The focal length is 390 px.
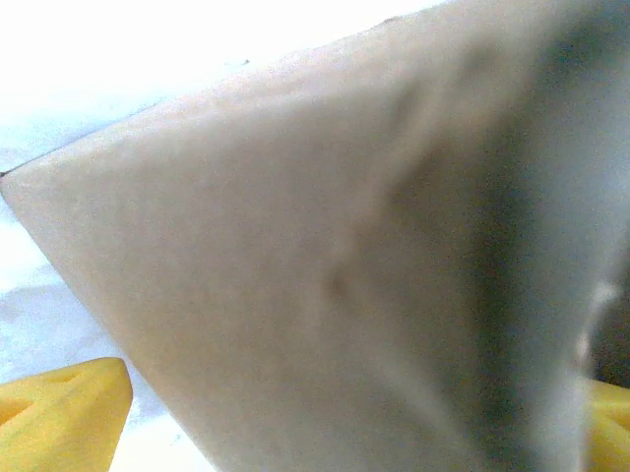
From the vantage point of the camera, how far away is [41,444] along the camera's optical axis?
0.215 ft

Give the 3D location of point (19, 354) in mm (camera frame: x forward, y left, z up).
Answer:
(136, 103, -41)

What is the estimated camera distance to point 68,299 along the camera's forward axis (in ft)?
0.477

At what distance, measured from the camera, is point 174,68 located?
0.542 ft

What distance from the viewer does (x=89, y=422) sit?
3.09 inches

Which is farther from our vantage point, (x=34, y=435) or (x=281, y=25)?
(x=281, y=25)

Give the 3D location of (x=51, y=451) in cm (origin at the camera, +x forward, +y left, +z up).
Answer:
(6.8, 4.6, -3.8)

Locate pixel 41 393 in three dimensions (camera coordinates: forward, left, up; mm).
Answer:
(72, 50, -29)

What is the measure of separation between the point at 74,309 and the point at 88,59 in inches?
3.72

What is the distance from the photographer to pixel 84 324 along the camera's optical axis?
0.491ft

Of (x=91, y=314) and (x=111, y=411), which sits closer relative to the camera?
(x=111, y=411)

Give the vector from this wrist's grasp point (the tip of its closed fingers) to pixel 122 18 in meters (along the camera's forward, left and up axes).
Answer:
(0.056, 0.073, 0.121)

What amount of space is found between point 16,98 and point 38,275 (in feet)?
0.202

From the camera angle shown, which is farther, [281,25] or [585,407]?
[281,25]

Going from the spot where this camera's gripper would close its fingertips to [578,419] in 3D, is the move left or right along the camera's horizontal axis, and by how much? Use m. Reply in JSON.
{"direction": "right", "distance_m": 0.047}

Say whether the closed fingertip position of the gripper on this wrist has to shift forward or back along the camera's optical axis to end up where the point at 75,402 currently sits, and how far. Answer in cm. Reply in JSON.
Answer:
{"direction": "back", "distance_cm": 2.0}

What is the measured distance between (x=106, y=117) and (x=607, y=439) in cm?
17.2

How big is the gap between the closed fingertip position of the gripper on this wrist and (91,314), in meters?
0.102

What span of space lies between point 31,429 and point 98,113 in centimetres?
12.1

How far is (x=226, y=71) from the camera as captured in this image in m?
0.182

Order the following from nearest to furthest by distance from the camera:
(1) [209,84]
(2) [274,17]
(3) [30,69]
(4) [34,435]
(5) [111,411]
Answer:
(4) [34,435]
(5) [111,411]
(3) [30,69]
(1) [209,84]
(2) [274,17]

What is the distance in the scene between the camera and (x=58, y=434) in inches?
2.73

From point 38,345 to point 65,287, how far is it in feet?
0.073

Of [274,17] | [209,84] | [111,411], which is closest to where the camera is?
[111,411]

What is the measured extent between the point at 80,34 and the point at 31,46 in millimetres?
17

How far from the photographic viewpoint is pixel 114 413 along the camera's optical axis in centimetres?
8.8

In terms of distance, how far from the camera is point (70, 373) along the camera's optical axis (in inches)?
3.23
